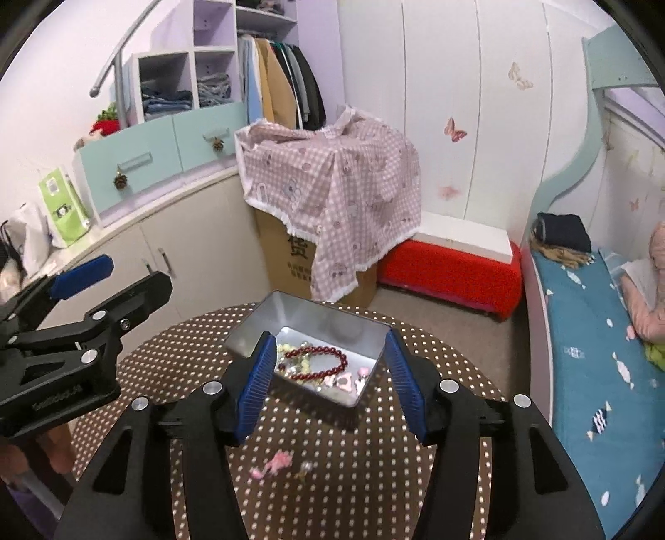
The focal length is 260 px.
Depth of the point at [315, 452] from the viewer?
0.20 m
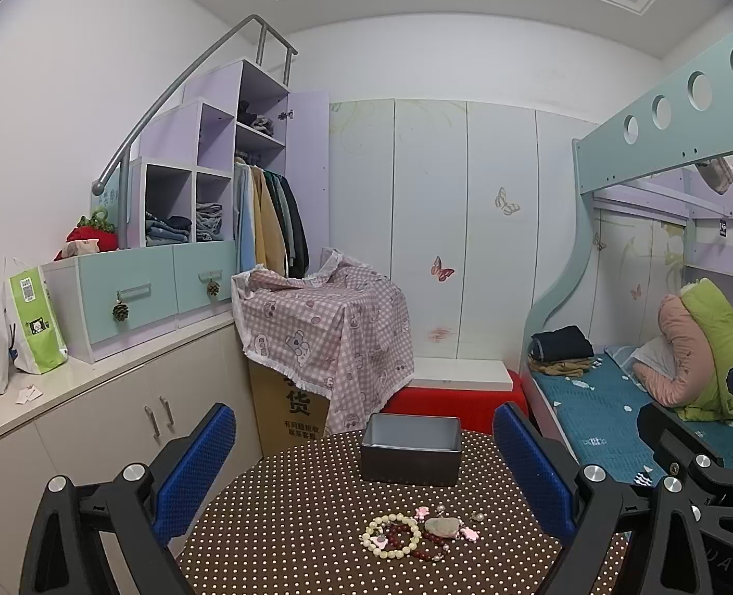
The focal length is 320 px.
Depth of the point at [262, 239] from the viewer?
1.36 m
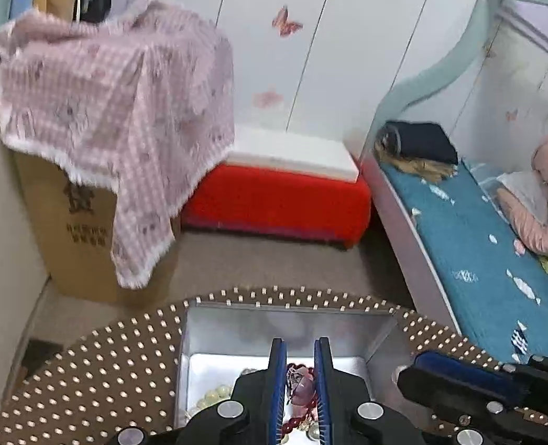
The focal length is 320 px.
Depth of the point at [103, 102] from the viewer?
0.58 m
